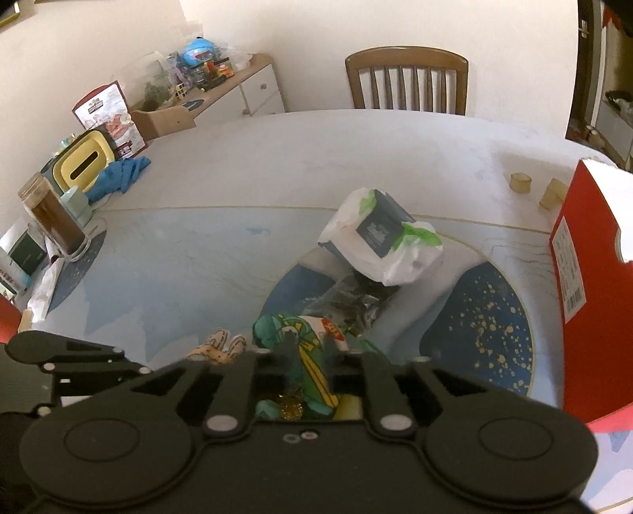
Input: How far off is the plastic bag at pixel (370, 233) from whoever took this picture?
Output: That's 24.5 cm.
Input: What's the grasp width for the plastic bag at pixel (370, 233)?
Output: About 6.1 cm, judging by the image.
